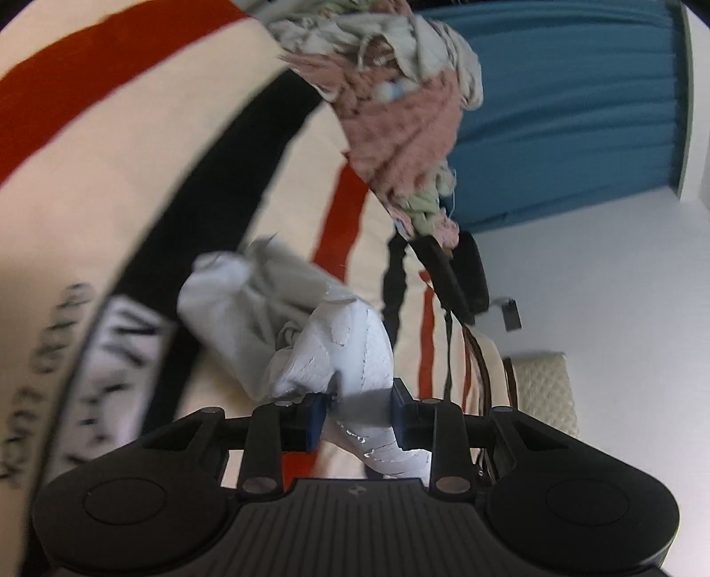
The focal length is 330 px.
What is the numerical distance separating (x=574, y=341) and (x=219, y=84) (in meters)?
1.813

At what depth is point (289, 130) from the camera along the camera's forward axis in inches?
14.80

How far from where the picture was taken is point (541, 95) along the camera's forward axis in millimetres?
1231

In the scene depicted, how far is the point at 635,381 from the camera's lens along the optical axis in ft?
3.982

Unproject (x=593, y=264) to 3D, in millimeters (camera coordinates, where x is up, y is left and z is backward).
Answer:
(276, -1386, -1606)

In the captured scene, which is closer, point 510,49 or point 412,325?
point 412,325

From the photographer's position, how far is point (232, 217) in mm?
282

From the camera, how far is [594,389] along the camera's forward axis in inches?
52.20

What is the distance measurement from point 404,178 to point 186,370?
1.056 meters

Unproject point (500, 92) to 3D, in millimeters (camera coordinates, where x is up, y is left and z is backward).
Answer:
(1077, -693, -1273)

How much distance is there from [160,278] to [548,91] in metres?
1.832

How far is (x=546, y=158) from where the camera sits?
1.553m

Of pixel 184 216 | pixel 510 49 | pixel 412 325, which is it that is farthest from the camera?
pixel 510 49

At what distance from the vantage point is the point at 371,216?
577 mm

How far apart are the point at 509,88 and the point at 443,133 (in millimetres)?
696

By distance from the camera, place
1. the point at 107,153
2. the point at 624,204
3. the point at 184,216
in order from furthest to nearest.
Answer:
the point at 624,204
the point at 184,216
the point at 107,153

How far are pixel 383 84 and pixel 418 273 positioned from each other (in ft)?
2.209

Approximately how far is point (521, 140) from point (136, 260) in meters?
1.884

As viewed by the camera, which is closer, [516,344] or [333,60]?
[333,60]

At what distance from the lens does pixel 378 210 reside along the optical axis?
0.612 meters

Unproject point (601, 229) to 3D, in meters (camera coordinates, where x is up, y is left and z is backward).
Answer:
(0.523, -1.540, -1.661)

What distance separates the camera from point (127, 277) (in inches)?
7.33

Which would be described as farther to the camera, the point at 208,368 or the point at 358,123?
the point at 358,123
